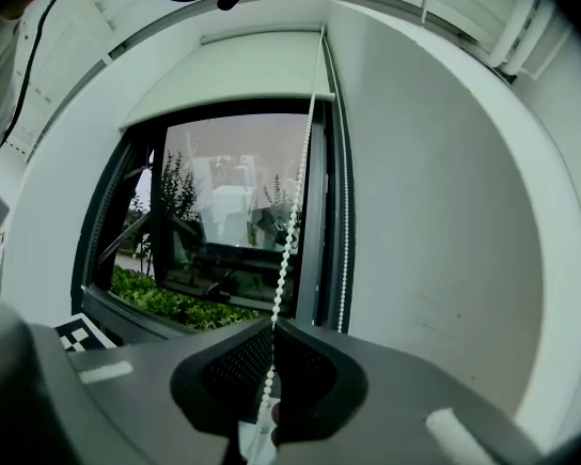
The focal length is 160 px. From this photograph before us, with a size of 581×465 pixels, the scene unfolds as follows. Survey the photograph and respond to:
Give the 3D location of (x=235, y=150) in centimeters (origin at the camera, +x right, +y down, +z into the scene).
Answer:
(-19.3, -29.9, 53.2)

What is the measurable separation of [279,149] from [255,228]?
0.944ft

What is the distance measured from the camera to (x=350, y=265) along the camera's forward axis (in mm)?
241

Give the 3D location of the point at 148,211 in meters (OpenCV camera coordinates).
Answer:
(-0.602, -0.102, 0.548)

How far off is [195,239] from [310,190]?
50.1cm

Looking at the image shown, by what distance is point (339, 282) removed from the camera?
0.234 meters

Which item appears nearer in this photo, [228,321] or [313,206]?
[313,206]

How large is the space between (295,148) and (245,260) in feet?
1.438

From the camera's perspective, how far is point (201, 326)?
1.922ft

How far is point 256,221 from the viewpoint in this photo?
56.1cm

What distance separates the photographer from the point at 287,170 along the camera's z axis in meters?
0.532

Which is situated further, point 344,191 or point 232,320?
point 232,320

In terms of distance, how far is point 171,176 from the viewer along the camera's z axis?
0.548m

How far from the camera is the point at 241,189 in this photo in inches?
21.58

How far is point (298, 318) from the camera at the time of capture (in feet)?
0.829

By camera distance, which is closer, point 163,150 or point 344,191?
point 344,191

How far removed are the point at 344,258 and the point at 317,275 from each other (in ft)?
0.192
